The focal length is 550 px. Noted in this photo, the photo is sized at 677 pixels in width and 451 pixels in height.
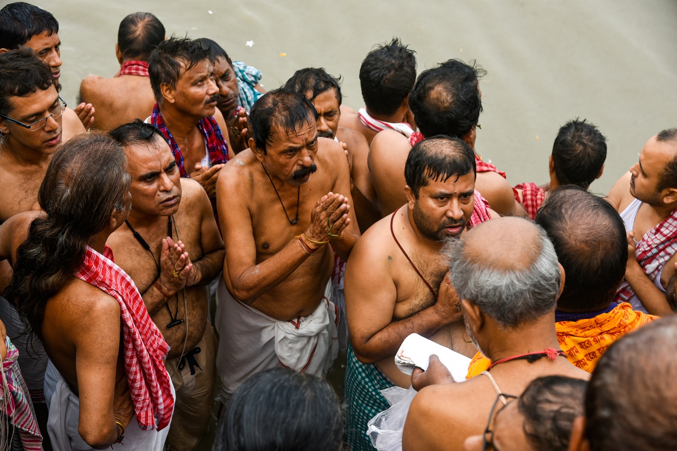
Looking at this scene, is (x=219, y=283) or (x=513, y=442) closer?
(x=513, y=442)

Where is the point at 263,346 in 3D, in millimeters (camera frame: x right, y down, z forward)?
(-474, 761, 3436)

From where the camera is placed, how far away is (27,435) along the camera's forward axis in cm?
250

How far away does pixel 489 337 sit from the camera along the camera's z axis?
73.2 inches

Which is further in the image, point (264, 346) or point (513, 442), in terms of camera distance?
point (264, 346)

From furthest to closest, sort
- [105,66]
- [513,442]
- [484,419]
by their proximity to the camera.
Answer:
[105,66] > [484,419] > [513,442]

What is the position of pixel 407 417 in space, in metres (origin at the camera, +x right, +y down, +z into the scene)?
(0.24, 0.67, 1.91)

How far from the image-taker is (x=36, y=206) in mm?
2729

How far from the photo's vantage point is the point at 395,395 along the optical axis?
2715 mm

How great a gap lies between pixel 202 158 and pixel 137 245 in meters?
1.13

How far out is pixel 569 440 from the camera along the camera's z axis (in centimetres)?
119

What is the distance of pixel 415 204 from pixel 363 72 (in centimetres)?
148

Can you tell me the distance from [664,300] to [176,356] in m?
2.72

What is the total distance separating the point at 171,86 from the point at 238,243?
1327 mm

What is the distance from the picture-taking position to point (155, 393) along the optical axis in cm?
253

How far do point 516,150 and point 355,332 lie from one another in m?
4.23

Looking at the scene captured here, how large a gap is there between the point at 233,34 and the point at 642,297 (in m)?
5.54

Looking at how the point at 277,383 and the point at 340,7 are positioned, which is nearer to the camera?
the point at 277,383

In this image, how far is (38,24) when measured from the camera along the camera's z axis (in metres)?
3.76

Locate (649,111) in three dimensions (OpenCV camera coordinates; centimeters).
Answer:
(356, -131, 624)

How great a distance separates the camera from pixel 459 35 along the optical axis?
680cm

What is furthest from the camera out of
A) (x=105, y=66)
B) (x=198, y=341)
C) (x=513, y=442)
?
(x=105, y=66)

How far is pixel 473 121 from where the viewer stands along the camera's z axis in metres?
3.27
